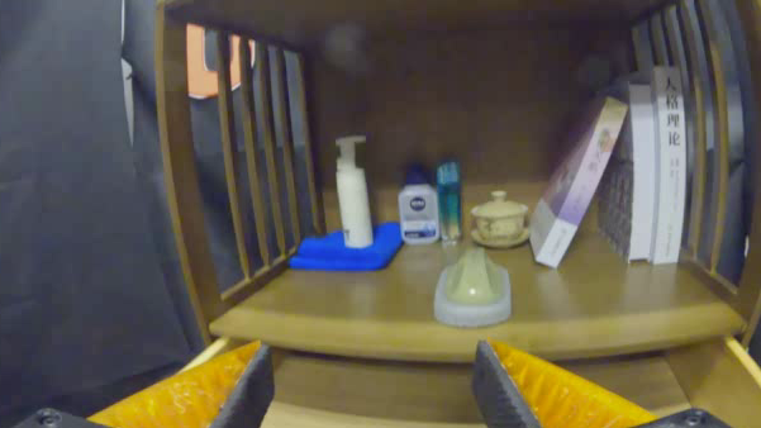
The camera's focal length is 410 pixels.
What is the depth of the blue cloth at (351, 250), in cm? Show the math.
Real size ≈ 16.2 cm
Opposite edges: (291, 261), (402, 242)
Apparent size = √((402 − 291)² + (261 − 242)²) = 113 px
Depth = focal length × real size / apparent size = 410 × 16.2 / 113 = 58.8 cm
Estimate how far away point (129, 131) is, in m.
1.131
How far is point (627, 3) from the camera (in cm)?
38.5
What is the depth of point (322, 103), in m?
0.682
